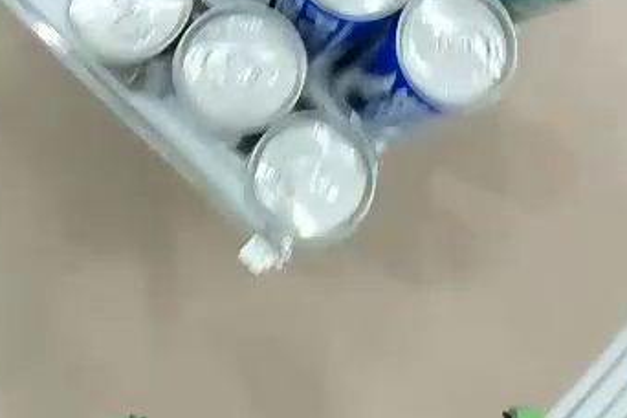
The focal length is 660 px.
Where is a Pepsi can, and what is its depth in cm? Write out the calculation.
Location: (444, 59)
Edges: (394, 26), (477, 105)
Size in pixels = √((477 − 394)² + (105 − 26)²) = 115 px
Real size ≈ 4.6 cm
Distance from the camera = focal length × real size / size in pixels = 660 × 4.6 / 115 = 26.4 cm
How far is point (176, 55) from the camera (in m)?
0.25
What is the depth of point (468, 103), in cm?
25.8
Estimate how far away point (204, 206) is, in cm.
37.9
